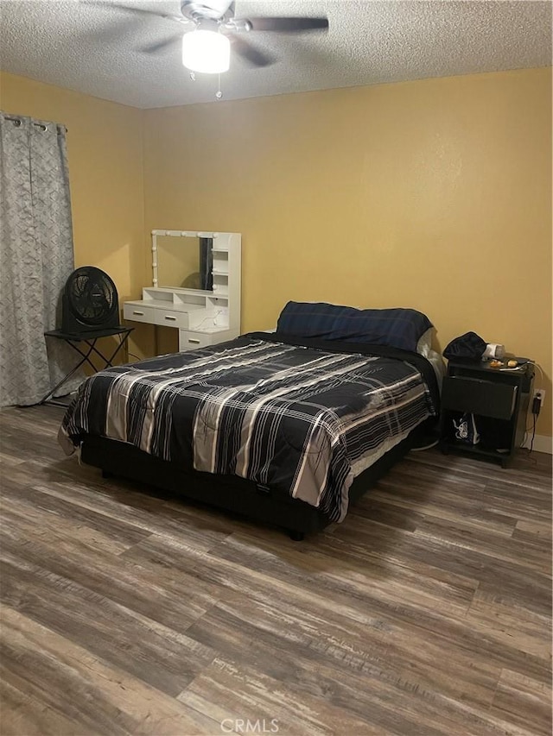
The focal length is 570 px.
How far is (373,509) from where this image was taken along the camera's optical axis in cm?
294

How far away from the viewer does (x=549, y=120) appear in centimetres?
349

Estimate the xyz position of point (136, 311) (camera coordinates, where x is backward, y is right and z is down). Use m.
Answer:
(-5.04, -1.24, -0.51)

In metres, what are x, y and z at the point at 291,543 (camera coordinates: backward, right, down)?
(-2.59, 0.07, 0.80)

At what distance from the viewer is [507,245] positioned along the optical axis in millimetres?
3742

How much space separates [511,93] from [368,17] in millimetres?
1265

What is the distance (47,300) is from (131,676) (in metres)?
3.41

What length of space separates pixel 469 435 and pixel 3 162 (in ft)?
12.3

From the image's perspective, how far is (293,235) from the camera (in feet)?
15.0

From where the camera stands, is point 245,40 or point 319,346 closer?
point 245,40

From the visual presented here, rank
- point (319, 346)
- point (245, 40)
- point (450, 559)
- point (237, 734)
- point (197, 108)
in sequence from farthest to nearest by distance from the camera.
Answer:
point (197, 108) → point (319, 346) → point (245, 40) → point (450, 559) → point (237, 734)

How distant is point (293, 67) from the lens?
3.69m

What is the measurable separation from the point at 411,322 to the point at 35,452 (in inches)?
102

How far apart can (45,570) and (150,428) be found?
81 centimetres

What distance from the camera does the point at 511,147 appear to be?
3637 mm

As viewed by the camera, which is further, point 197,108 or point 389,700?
point 197,108

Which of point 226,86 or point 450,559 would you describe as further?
point 226,86

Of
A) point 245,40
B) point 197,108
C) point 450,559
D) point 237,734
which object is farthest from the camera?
point 197,108

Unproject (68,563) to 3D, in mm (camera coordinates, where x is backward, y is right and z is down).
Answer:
(-2389, -876, 827)

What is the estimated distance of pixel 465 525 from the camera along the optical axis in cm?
281

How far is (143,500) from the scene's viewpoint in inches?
117

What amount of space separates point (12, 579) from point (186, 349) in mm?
2697

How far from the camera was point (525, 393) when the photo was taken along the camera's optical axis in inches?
139
